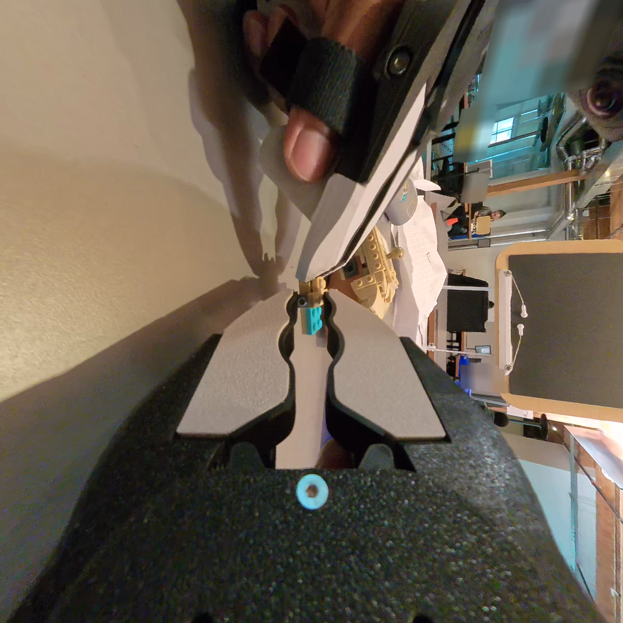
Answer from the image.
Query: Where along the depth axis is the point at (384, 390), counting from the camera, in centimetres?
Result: 7.5 centimetres
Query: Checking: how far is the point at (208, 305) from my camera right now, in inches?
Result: 5.1 inches
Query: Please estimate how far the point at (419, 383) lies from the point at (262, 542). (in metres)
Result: 0.055 metres
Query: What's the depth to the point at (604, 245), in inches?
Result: 20.0 inches
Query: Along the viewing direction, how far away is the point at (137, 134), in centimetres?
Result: 10.1 centimetres
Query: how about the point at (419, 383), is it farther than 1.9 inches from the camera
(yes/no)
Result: Yes
